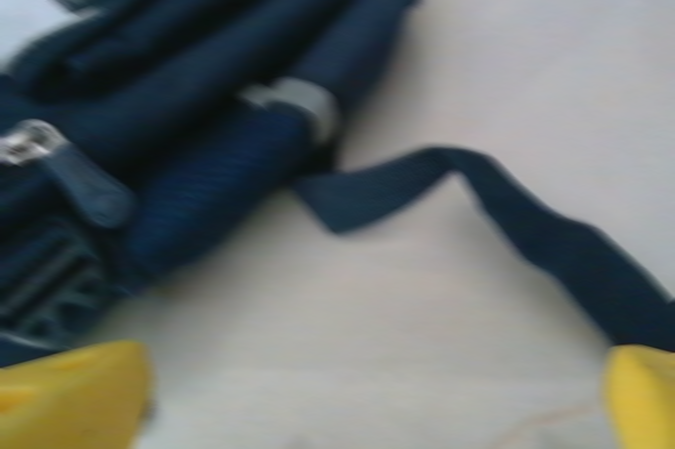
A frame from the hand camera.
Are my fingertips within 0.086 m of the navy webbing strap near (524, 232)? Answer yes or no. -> yes
